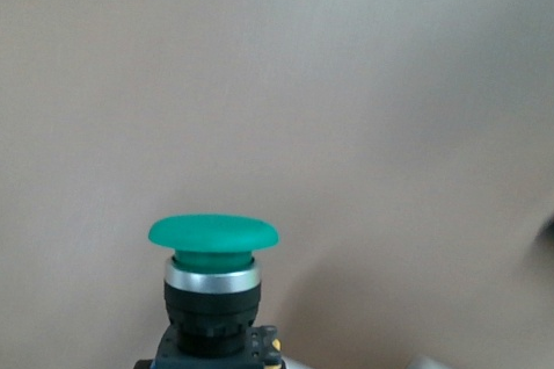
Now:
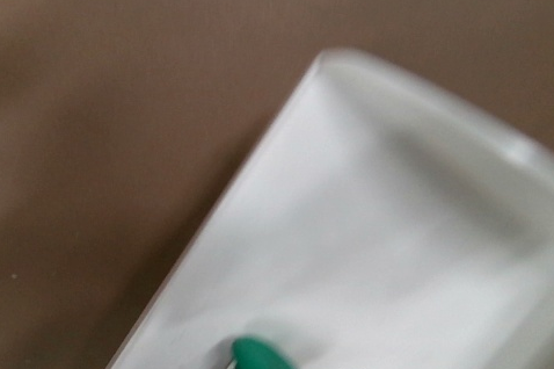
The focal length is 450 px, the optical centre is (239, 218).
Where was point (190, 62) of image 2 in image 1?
hidden
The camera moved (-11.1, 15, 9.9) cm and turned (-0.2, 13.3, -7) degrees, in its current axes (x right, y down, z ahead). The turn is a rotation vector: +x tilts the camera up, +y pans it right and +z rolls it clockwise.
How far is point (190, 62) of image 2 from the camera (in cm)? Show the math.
In image 1: hidden, so can't triangulate
Depth ~ 26.2 cm
